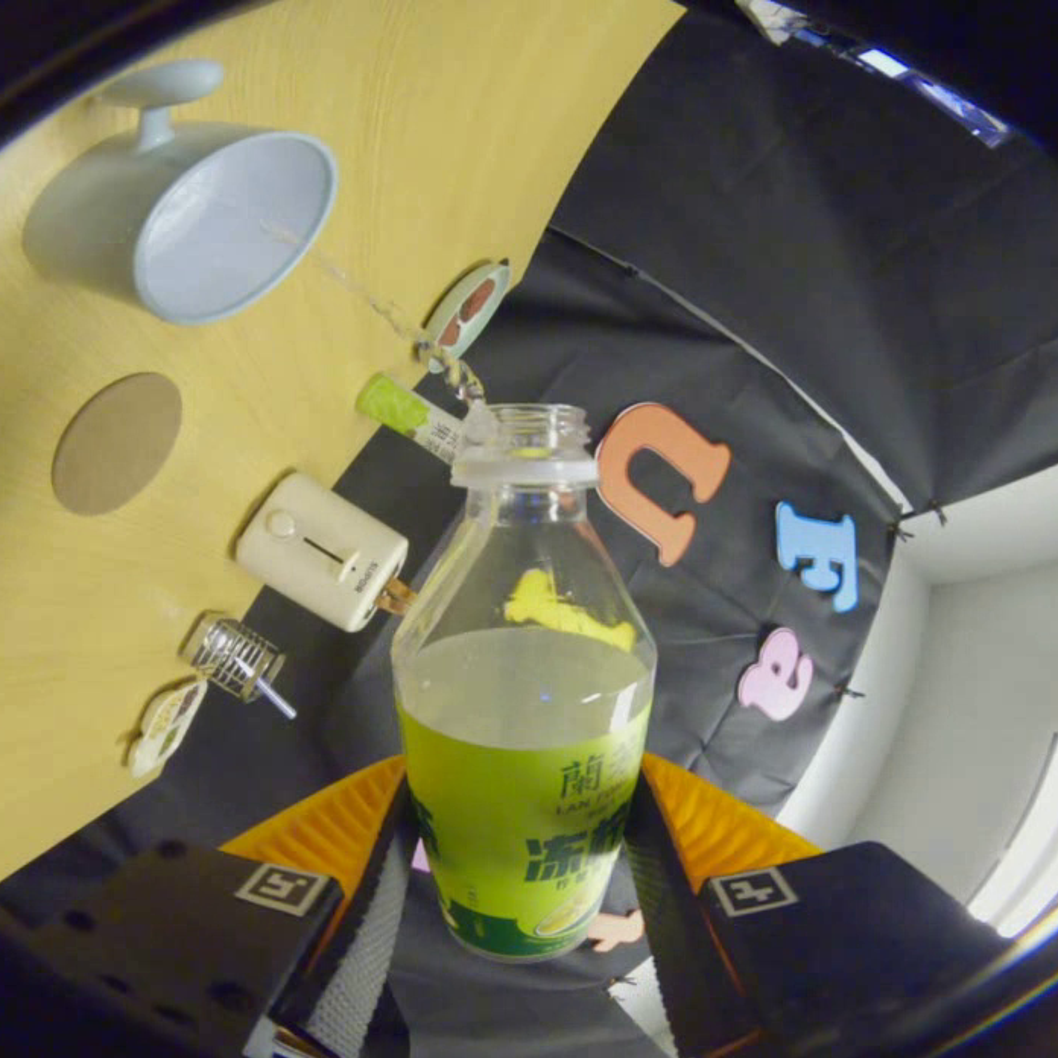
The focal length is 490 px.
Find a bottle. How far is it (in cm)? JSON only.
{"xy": [525, 684], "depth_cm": 9.2}
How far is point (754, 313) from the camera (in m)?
0.94
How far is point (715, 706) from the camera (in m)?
0.99
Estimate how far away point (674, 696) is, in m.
0.96
